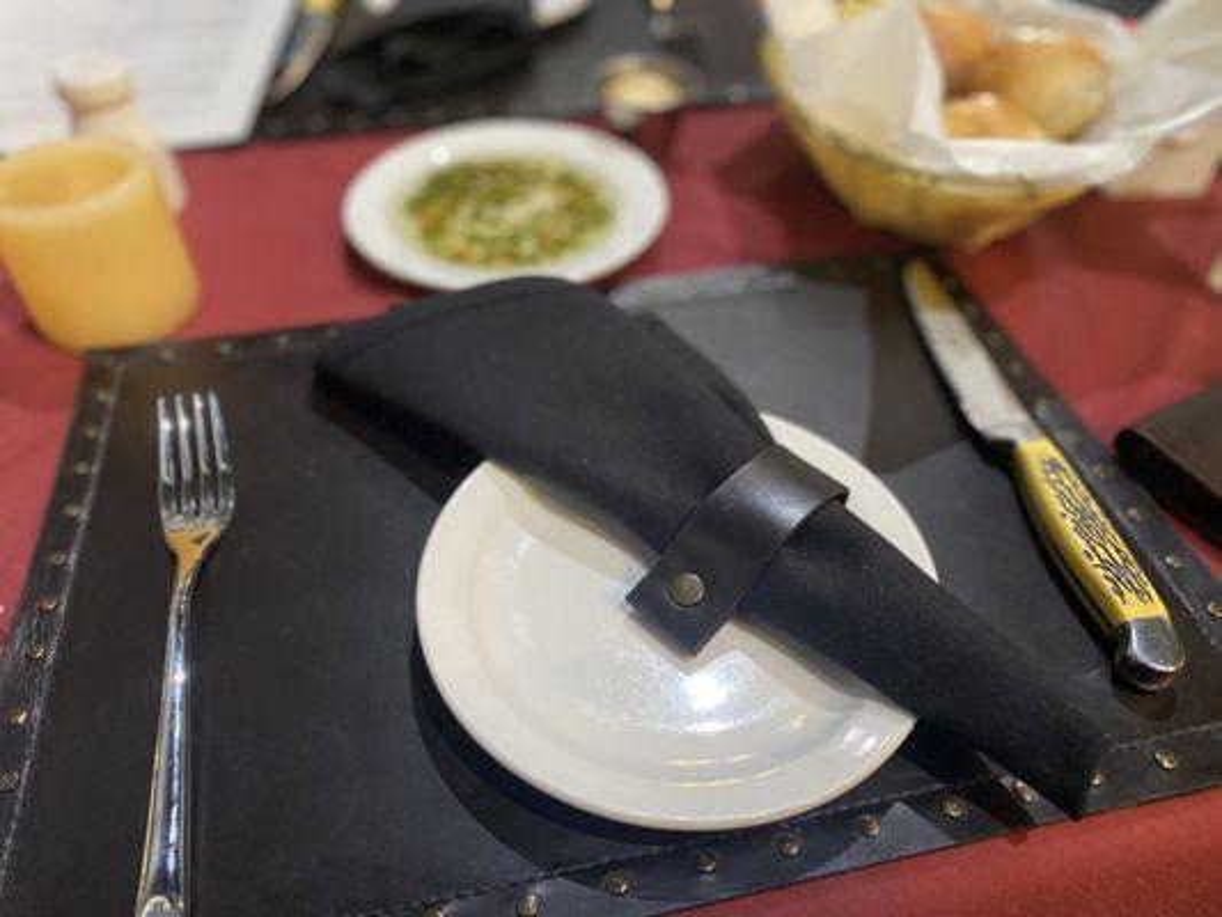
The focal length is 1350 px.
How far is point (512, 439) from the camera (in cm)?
53.3
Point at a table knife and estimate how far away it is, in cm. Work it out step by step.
Position in the image: (1051, 494)
Edge pixels: (909, 264), (1170, 682)
Size in the image = √((1170 − 909)² + (682 − 264)²) = 493 px
Real size ≈ 19.4 cm
Depth = focal length × real size / size in the image = 1350 × 19.4 / 493 = 53.1 cm
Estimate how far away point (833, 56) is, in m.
0.637
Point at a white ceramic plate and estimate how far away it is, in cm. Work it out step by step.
Position in the image: (624, 684)
Edge pixels: (418, 592), (890, 753)
Size in the image = √((890 − 418)² + (753 − 592)²) = 499 px
Real size ≈ 17.5 cm
Depth = focal length × real size / size in the image = 1350 × 17.5 / 499 = 47.3 cm
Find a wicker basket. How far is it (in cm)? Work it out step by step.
Position in the image: (909, 184)
Edge pixels: (764, 72), (1016, 230)
Size in the image = √((1016 − 764)² + (230 − 72)²) = 297 px
Real size ≈ 14.3 cm
Depth = focal length × real size / size in the image = 1350 × 14.3 / 297 = 65.0 cm
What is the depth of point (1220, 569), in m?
0.538
